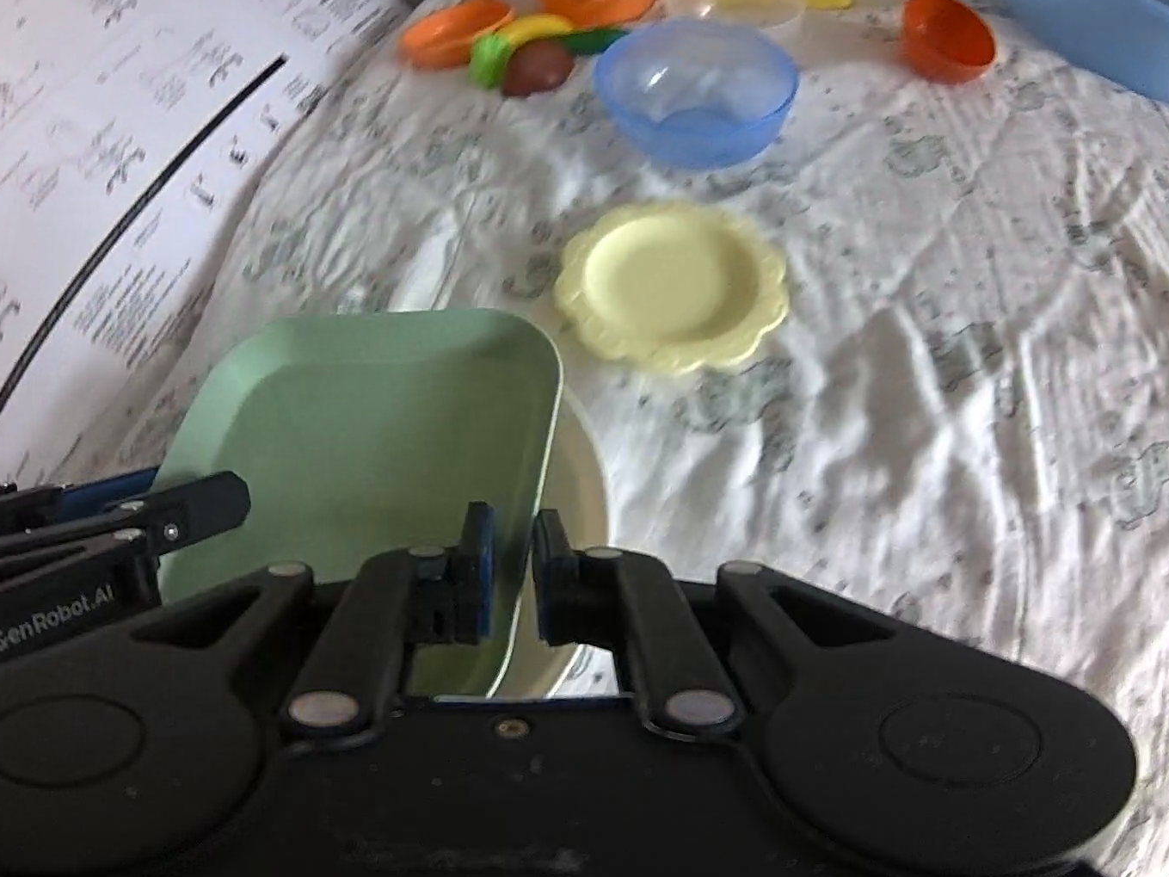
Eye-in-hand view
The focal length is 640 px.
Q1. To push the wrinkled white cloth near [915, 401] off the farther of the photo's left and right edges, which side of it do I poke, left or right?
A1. right

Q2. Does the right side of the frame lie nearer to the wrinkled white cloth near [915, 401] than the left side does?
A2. yes

